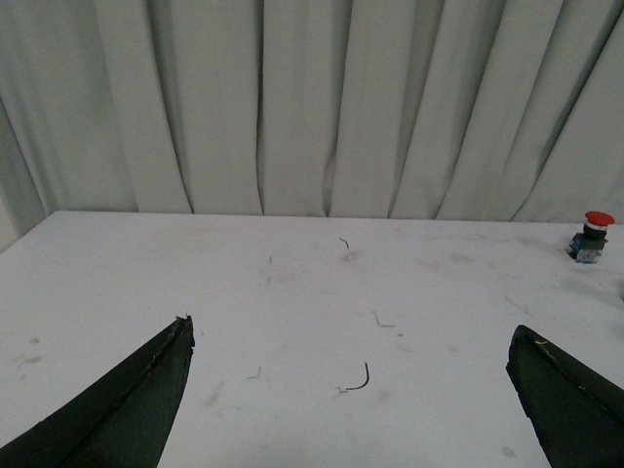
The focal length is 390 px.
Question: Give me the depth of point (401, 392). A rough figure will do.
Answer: approximately 39 cm

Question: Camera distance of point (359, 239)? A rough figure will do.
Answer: approximately 64 cm

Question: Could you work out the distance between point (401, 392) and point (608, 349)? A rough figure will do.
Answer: approximately 27 cm

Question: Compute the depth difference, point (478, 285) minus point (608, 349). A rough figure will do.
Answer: approximately 10 cm

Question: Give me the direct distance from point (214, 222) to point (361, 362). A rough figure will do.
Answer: approximately 37 cm

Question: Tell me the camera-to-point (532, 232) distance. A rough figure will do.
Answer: approximately 68 cm

